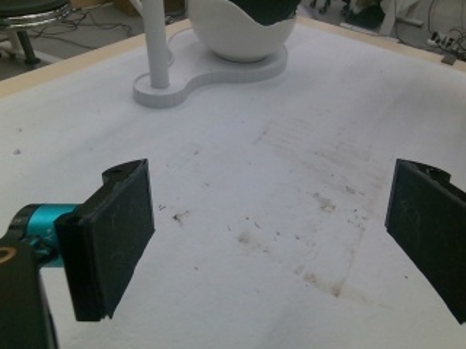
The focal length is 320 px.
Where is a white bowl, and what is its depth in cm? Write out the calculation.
Position in the image: (242, 39)
Opposite edges: (189, 20), (281, 44)
Span in the image = sqrt((281 - 189)^2 + (44 - 20)^2) = 95 px
Physical span: about 11.5 cm
Depth = focal length * physical span / span in the image = 320 * 11.5 / 95 = 38.7 cm
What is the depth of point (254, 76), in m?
0.395
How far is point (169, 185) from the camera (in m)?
0.255
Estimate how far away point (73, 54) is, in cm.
184.1
